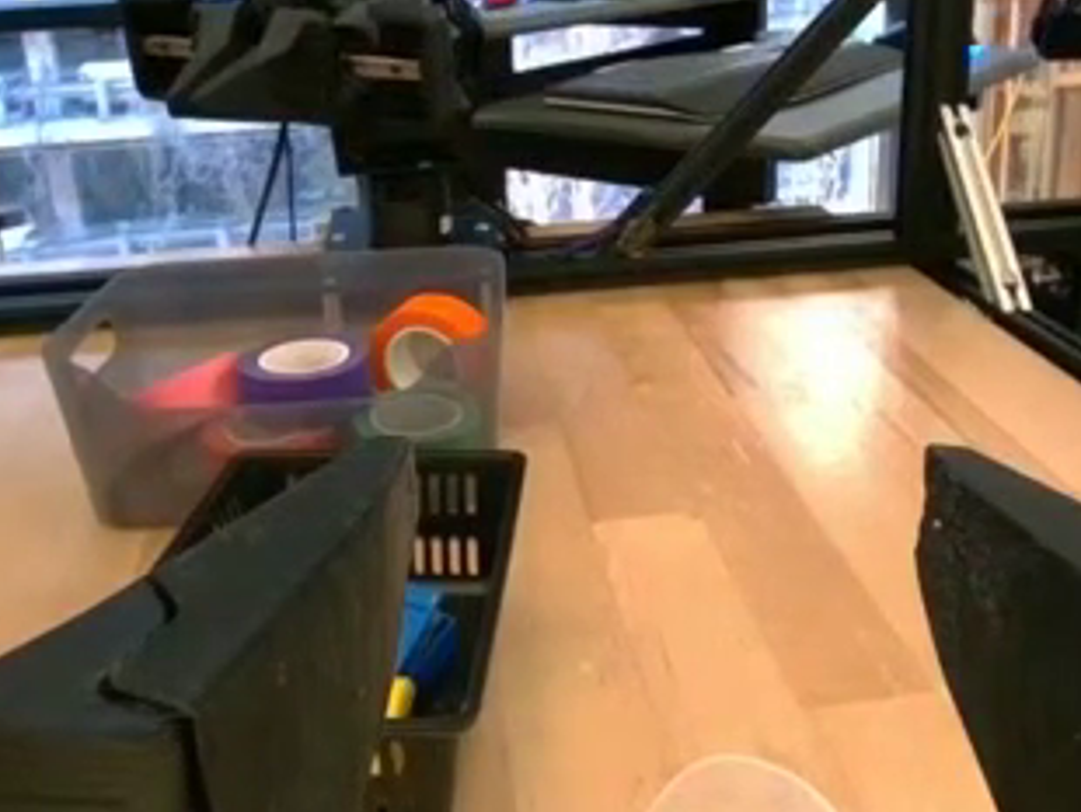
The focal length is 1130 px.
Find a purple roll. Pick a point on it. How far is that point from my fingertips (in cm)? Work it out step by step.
Where the fingertips would meet: at (658, 490), depth: about 11.0 cm
Purple roll: at (308, 371), depth: about 51.5 cm
Forward = object depth - fingertip depth = 51.5 - 11.0 = 40.5 cm
Right of the fingertips: about -12.2 cm
Down from the fingertips: about 1.7 cm
Straight-line distance = sqrt(forward^2 + right^2 + down^2) = sqrt(40.5^2 + (-12.2)^2 + 1.7^2) = 42.3 cm
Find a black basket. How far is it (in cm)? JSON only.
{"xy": [469, 479], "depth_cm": 42.8}
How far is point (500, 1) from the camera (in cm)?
118.5
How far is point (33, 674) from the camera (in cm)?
6.2
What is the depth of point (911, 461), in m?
0.524
